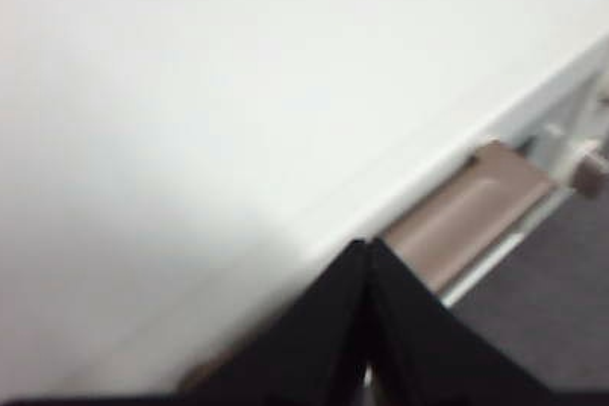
* **fingertips → the beige handle at column 474, row 227:** 4.1 in
